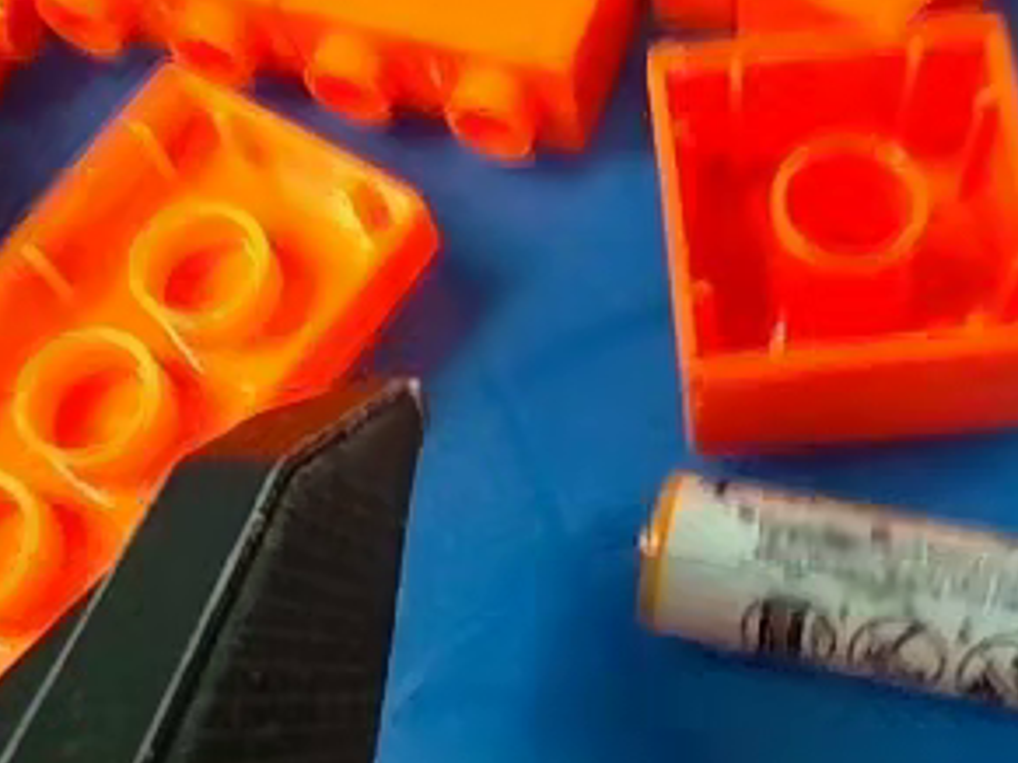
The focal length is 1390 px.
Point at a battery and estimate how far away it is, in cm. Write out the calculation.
Pixel: (792, 579)
Endpoints: (930, 691), (961, 526)
Size in the image = √((961 − 930)² + (691 − 526)²) = 168 px
Actual size ≈ 1.3 cm
Depth = focal length × actual size ÷ size in the image = 1390 × 1.3 ÷ 168 = 10.8 cm
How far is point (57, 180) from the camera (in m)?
0.137
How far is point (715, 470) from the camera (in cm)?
12.1
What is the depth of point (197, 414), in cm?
12.1
